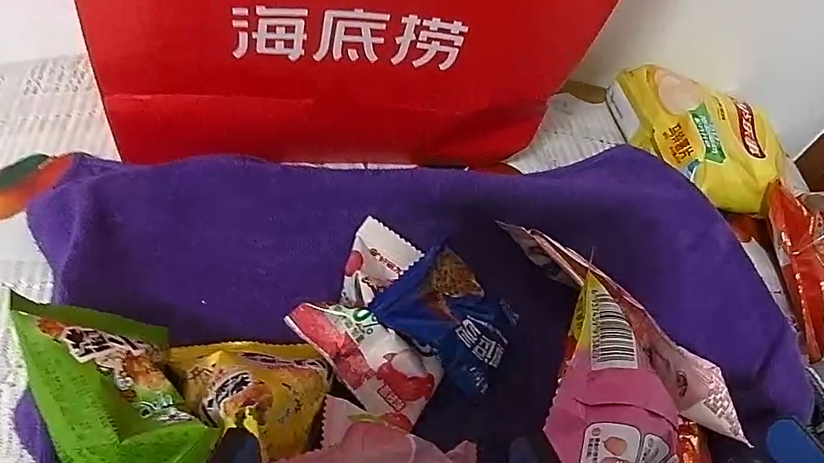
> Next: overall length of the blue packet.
End to end, the blue packet spans about 5.8 cm.
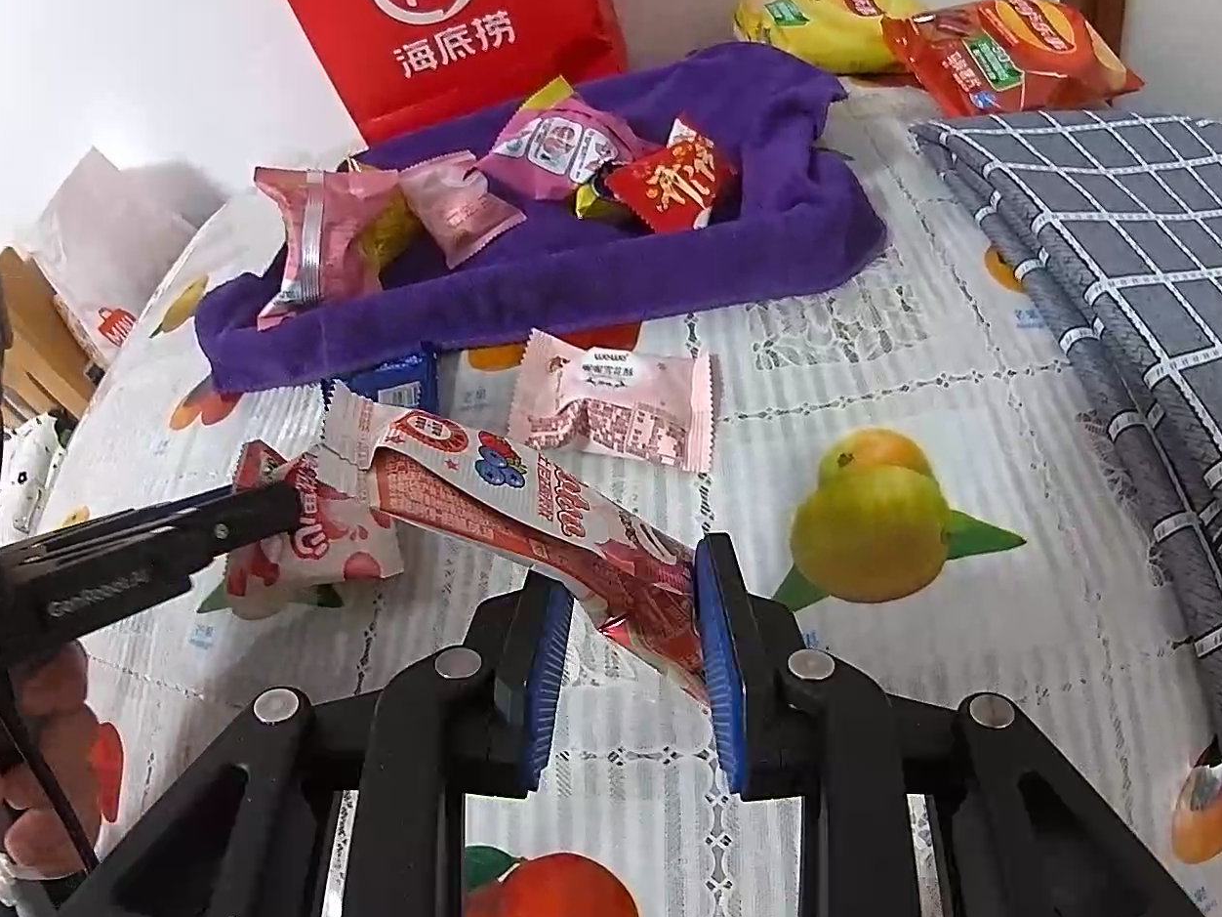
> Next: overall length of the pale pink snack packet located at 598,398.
End to end, the pale pink snack packet located at 598,398 spans about 7.5 cm.
